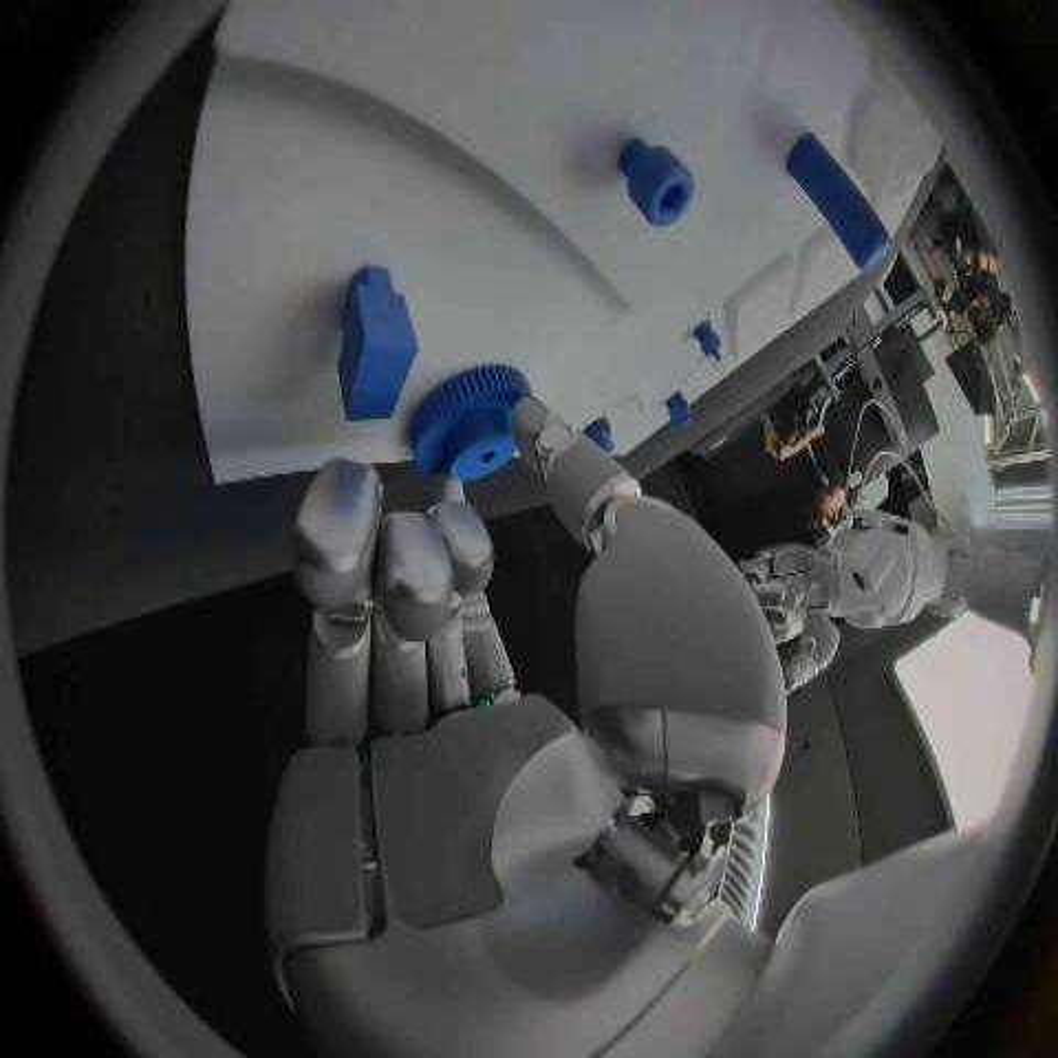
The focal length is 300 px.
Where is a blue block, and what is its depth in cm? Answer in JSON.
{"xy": [380, 347], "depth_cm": 5.1}
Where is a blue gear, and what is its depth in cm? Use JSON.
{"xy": [463, 428], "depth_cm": 11.5}
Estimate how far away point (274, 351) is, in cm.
6.1
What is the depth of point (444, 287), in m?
0.074
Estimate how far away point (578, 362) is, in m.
0.142
